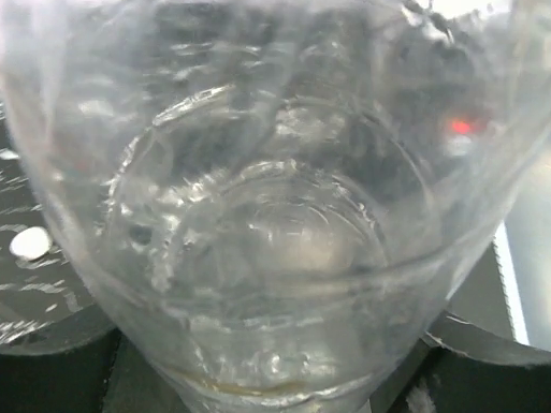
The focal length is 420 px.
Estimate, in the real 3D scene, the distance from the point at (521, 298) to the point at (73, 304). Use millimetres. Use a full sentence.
The point at (521, 298) and the point at (73, 304) are 446 millimetres apart.
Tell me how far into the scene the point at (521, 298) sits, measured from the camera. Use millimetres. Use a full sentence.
From the look of it, the point at (521, 298) is 405 millimetres from the camera.
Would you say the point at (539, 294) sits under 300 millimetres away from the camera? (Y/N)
N
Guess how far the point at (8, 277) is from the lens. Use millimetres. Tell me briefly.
The scene depth at the point at (8, 277) is 438 millimetres.
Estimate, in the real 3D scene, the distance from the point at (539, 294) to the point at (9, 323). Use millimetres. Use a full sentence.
The direct distance between the point at (539, 294) and the point at (9, 323) works out to 525 millimetres.
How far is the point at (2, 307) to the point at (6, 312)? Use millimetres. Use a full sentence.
The straight-line distance between the point at (2, 307) and the point at (6, 312) is 9 millimetres.
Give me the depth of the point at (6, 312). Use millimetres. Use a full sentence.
Looking through the camera, the point at (6, 312) is about 416 millimetres away.
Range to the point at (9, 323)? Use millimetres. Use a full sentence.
The camera sees the point at (9, 323) at a depth of 410 millimetres.
